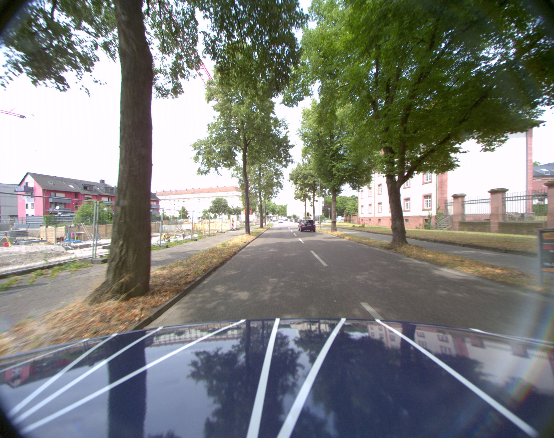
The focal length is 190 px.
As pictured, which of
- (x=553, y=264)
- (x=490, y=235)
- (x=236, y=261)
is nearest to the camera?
(x=553, y=264)

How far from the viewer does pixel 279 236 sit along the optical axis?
1852 cm

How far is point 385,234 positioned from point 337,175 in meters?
6.96

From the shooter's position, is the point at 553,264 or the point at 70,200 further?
the point at 70,200

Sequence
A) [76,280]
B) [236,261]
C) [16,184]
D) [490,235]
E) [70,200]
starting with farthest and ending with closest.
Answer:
[16,184] > [70,200] > [490,235] > [236,261] > [76,280]

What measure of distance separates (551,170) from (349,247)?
10417 centimetres

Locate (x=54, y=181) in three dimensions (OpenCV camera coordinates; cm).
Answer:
(-6033, -1079, 5247)

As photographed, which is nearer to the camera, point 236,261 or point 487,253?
point 236,261

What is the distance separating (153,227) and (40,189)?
2635cm

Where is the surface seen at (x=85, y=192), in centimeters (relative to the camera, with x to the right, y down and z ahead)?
(-5502, -809, 5550)

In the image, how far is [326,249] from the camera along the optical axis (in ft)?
34.6

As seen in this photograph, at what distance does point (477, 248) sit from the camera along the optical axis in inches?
355

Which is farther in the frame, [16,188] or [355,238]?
[16,188]

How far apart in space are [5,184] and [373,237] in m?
101

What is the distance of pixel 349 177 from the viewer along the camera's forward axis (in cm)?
2126

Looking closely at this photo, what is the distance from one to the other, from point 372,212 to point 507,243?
2937 centimetres

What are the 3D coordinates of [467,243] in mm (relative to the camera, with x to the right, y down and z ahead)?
(9934, 1151, 10189)

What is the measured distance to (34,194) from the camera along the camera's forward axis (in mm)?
50404

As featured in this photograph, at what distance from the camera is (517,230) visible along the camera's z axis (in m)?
14.7

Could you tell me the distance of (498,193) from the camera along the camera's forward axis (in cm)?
1605

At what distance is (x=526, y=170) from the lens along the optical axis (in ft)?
69.7

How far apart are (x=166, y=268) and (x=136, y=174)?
3933 mm

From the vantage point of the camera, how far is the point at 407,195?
90.2 ft
